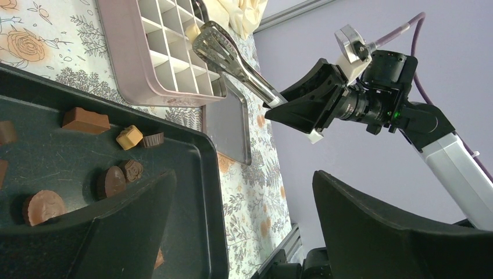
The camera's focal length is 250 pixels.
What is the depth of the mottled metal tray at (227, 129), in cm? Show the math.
Real size ~ 15.8 cm
Edges: (222, 78), (228, 157)
Apparent size = sqrt((228 - 222)**2 + (157 - 78)**2) = 79 px
Depth = focal length * real size / apparent size = 250 * 15.8 / 79 = 50.0 cm
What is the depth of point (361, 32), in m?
0.81
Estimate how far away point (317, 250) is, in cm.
55.5
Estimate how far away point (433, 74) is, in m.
0.73
